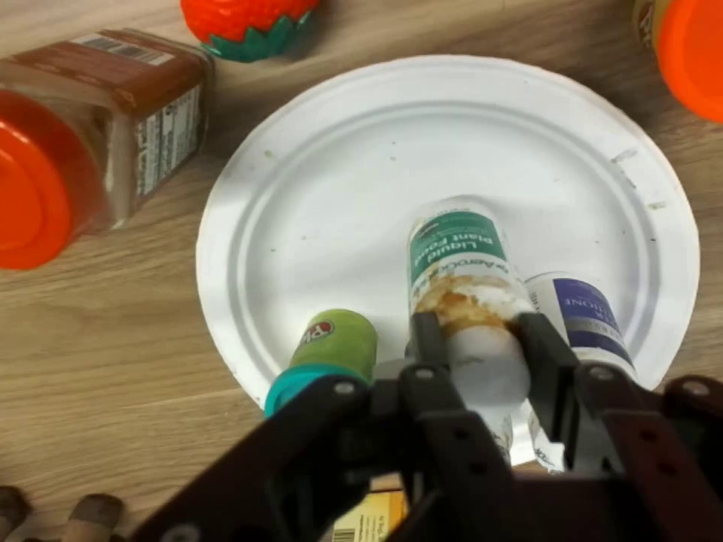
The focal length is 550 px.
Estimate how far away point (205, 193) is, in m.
0.249
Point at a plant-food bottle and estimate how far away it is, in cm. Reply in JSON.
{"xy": [462, 274], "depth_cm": 17.6}
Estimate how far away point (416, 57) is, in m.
0.193
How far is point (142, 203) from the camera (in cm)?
18.3
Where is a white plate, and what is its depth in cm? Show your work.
Location: (349, 180)
Endpoints: (198, 235), (693, 215)
Size in pixels = √((693 − 198)² + (235 − 215)²) = 495 px
True size ≈ 20.2 cm
Distance = focal length × true size / size in pixels = 550 × 20.2 / 495 = 22.4 cm
